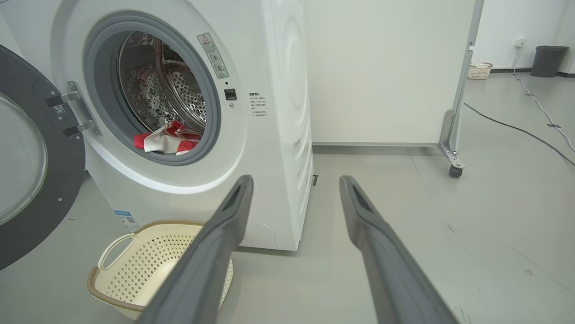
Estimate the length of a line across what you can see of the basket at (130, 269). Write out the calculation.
Real size ≈ 22.8 cm
Edges: (107, 303), (166, 220)
Size in the image = √((166 − 107)² + (303 − 220)²) = 102 px
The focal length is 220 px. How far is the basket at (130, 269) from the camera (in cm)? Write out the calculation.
Depth = focal length × real size ÷ size in the image = 220 × 22.8 ÷ 102 = 49.2 cm
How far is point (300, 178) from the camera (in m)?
0.64
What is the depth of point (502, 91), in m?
1.73
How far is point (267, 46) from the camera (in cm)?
34.6
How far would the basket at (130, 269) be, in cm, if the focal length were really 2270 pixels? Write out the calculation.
Depth = focal length × real size ÷ size in the image = 2270 × 22.8 ÷ 102 = 507.4 cm
